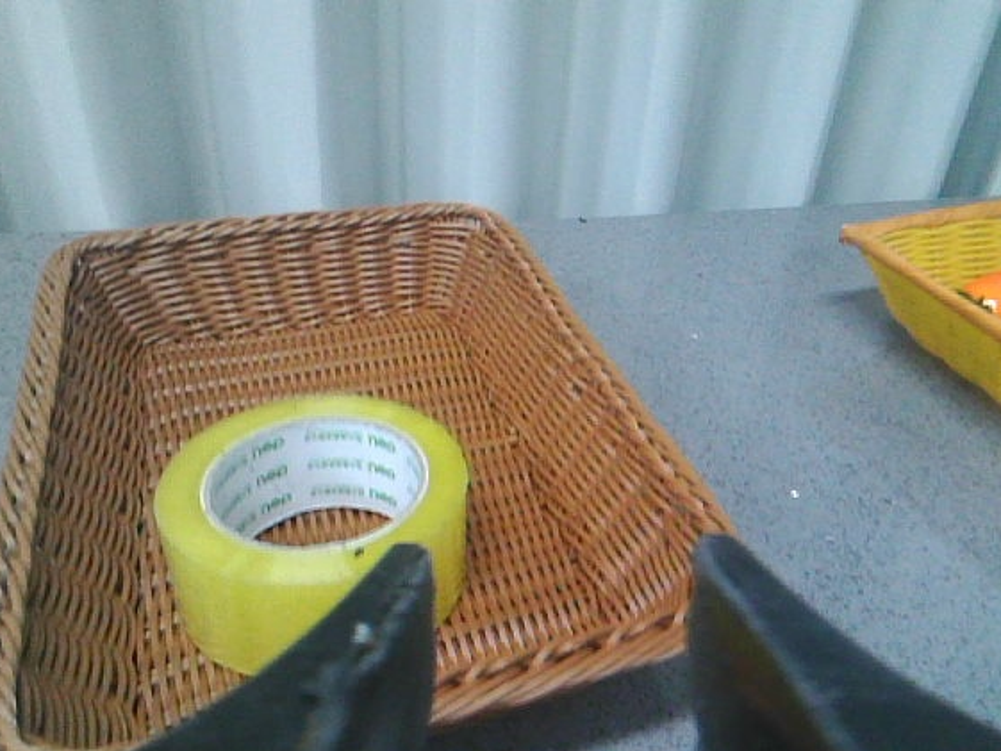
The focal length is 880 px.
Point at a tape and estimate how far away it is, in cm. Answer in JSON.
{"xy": [282, 459], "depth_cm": 35.3}
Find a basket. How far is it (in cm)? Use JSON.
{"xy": [168, 329], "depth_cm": 47.2}
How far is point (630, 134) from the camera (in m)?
0.709
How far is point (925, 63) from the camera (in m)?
0.737
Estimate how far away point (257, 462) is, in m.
0.345
